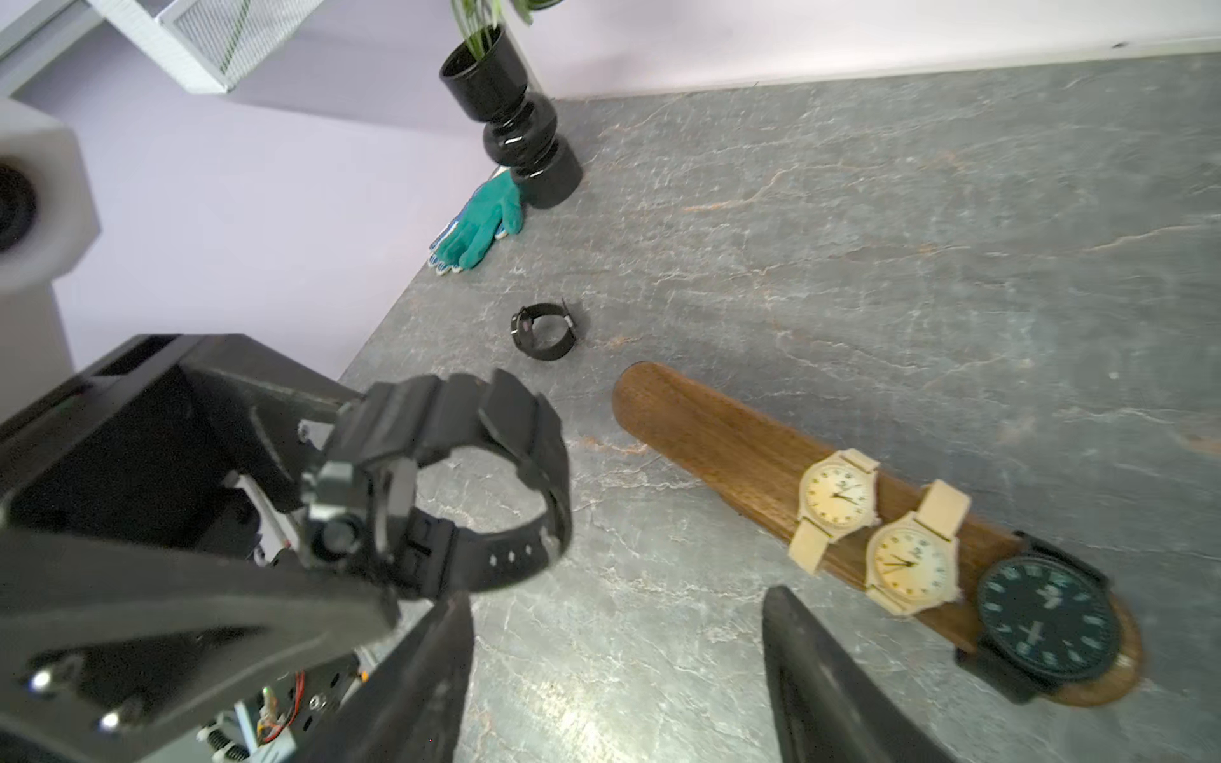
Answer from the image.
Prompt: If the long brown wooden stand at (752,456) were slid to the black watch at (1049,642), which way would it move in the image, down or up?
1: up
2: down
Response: 2

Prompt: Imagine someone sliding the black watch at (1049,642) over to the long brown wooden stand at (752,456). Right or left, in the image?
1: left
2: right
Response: 1

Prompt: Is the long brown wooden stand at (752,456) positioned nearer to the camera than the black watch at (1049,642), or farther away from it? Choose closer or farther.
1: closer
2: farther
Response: 2

